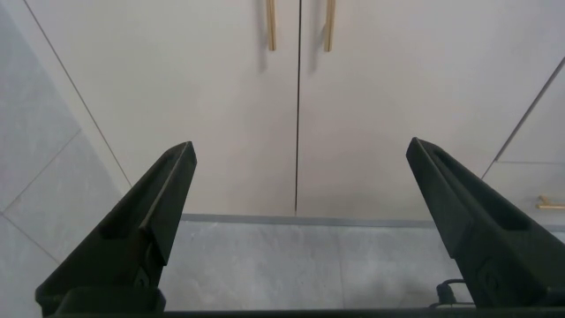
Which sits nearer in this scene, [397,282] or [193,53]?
[193,53]

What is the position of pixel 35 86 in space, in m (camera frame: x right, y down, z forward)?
(-0.394, -0.122, 0.463)

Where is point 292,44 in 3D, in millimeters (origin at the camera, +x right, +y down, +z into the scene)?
(19, -169, 413)

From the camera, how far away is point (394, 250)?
30.19 inches

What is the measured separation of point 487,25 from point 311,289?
62.6 cm

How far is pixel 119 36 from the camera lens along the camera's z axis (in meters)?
0.42

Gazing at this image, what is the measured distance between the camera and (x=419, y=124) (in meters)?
0.50

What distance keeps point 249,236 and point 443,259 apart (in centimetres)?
52.4

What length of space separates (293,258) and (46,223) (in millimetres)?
535

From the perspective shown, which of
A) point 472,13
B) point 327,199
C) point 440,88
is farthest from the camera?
point 327,199

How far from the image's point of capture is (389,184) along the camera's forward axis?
615 mm

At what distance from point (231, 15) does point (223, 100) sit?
13.9 cm

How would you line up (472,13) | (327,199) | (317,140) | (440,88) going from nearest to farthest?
(472,13) → (440,88) → (317,140) → (327,199)

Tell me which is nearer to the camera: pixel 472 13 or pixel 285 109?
pixel 472 13

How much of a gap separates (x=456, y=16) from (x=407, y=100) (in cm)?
13.3

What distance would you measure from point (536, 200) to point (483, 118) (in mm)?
310

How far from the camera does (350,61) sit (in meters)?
0.42

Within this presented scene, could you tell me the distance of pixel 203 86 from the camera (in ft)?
1.54

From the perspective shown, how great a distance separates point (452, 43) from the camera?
39.9cm

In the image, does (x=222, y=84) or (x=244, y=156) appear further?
(x=244, y=156)

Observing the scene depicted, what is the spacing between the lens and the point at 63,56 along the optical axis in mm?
452

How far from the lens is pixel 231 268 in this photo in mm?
741

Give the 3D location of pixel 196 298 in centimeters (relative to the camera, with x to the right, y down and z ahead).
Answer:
(-20.0, 33.0, 69.0)
